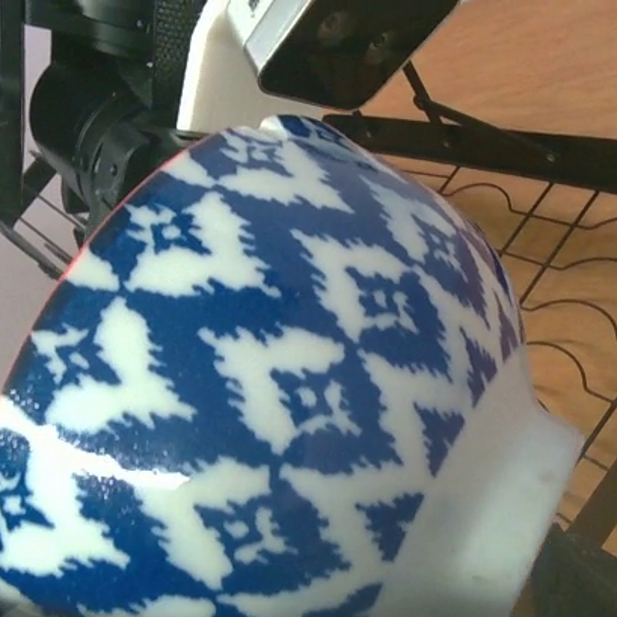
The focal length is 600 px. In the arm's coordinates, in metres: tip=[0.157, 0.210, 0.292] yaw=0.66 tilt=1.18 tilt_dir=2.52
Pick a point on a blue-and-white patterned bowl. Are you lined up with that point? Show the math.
Blue-and-white patterned bowl: at (273, 471)
Going straight down, the gripper lands at: (284, 568)
Error right in the image ~ 0.021 m
Error up in the image ~ -0.002 m
Image right, in the arm's axes = (cos(yaw), sin(yaw)) = (cos(0.66), sin(0.66)) = (0.790, 0.613)
Image up, in the arm's axes = (-sin(yaw), cos(yaw)) = (-0.613, 0.790)
Move = error right * image right + error up * image up = 0.021 * (0.790, 0.613) + (-0.002) * (-0.613, 0.790) = (0.018, 0.011) m
Target = tip + move = (0.157, 0.210) + (0.018, 0.011) = (0.175, 0.221) m
Distance to move = sqrt(0.018**2 + 0.011**2) = 0.021 m
Lined up (within 0.02 m)? 0.021 >= 0.02, so no
